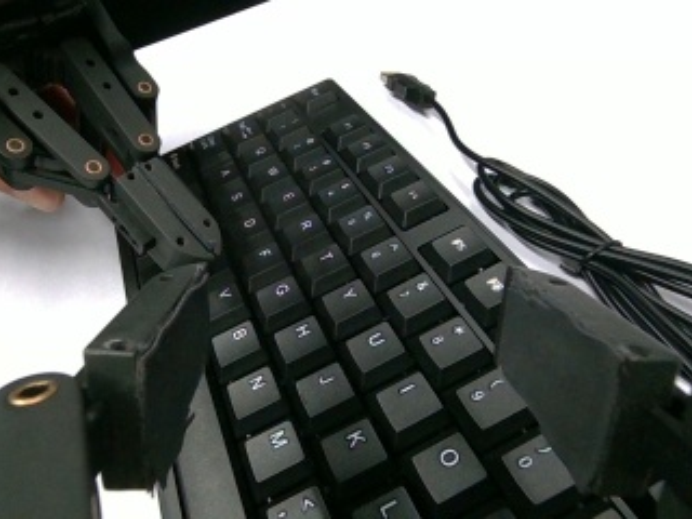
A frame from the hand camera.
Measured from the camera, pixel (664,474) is 2.6 inches away.
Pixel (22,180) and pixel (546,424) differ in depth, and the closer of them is pixel (546,424).
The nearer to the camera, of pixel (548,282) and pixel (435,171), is pixel (548,282).
